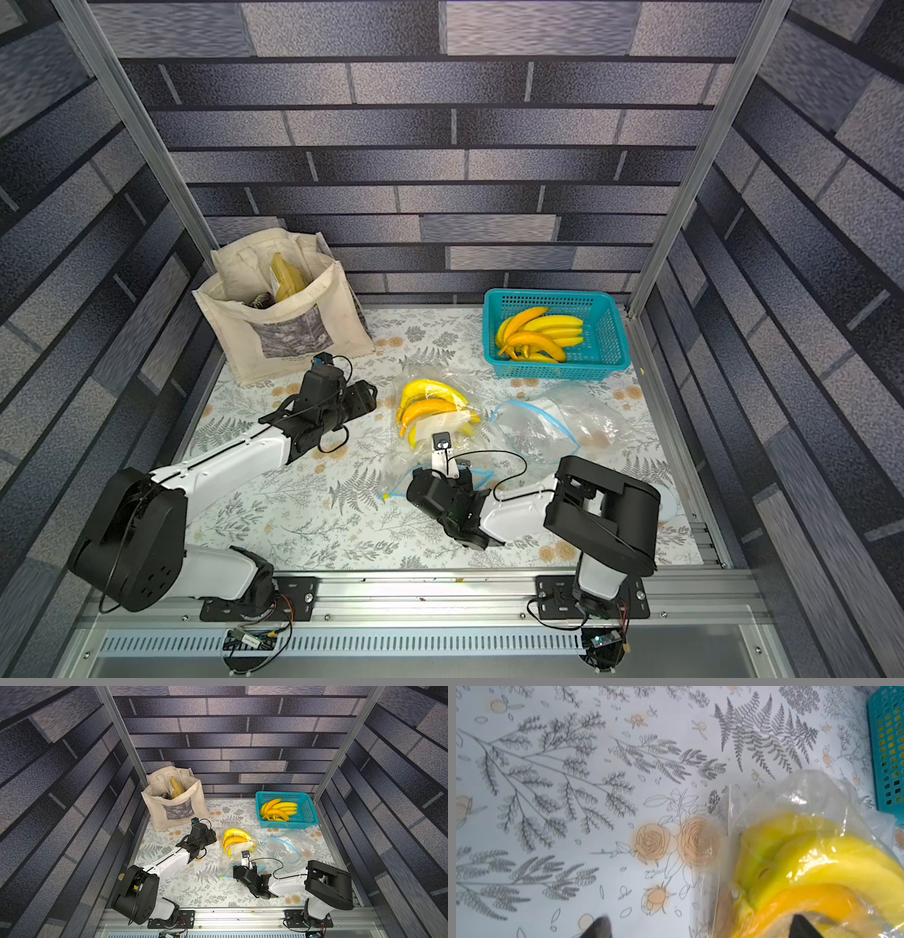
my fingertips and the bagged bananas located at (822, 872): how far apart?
about 10.8 cm
